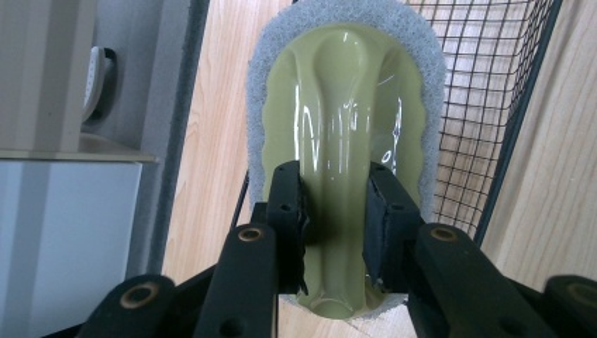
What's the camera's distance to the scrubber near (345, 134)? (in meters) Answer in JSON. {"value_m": 0.091}
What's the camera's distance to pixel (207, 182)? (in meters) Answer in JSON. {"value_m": 0.398}
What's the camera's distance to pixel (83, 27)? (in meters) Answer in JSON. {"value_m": 1.090}
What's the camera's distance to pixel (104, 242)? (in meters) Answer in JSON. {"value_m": 1.290}
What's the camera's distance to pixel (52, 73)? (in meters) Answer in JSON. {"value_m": 1.053}
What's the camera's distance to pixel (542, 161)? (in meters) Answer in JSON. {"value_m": 0.220}
